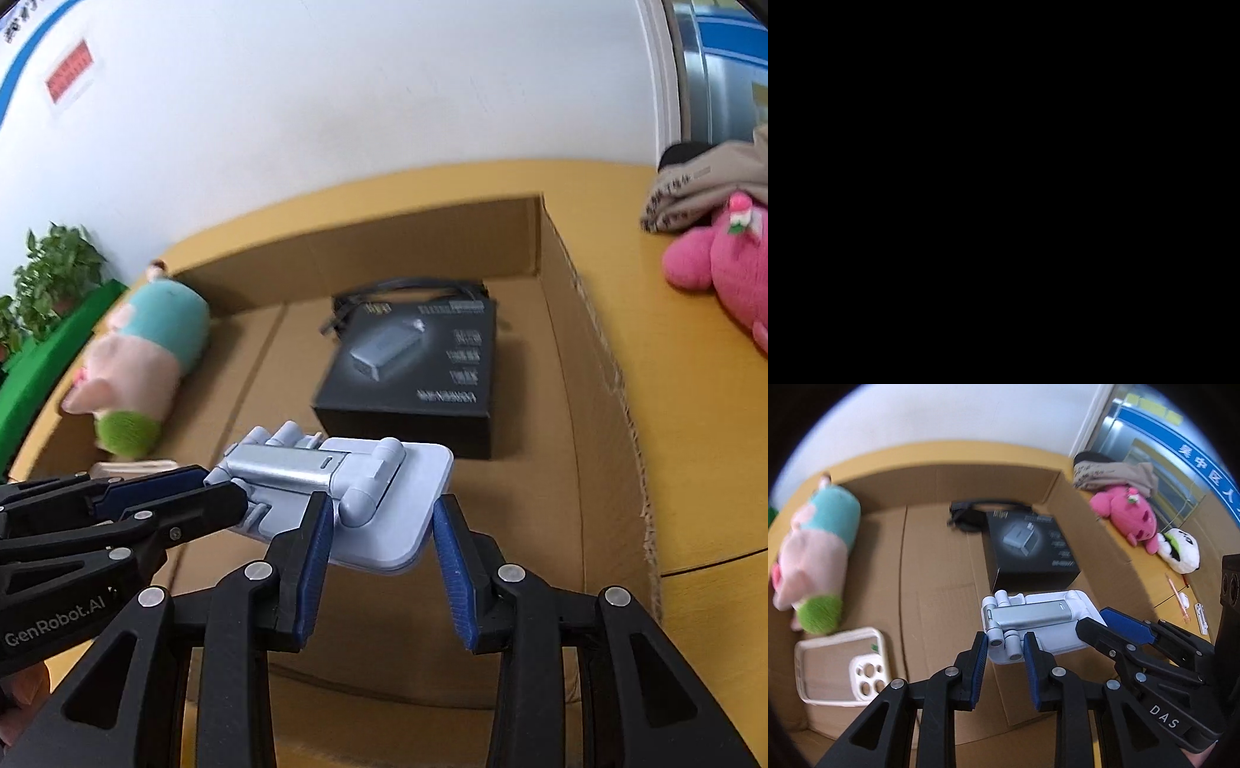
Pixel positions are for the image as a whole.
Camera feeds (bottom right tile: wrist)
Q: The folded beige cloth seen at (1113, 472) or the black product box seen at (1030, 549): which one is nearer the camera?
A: That would be the black product box.
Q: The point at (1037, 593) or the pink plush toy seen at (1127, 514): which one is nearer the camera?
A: That would be the point at (1037, 593).
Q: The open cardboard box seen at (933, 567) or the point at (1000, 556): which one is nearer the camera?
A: That would be the point at (1000, 556).
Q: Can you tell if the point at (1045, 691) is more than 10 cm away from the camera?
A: no
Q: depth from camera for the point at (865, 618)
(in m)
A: Looks like 0.158 m.
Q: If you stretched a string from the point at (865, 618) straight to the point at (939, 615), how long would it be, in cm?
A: Straight line: 8.9 cm.
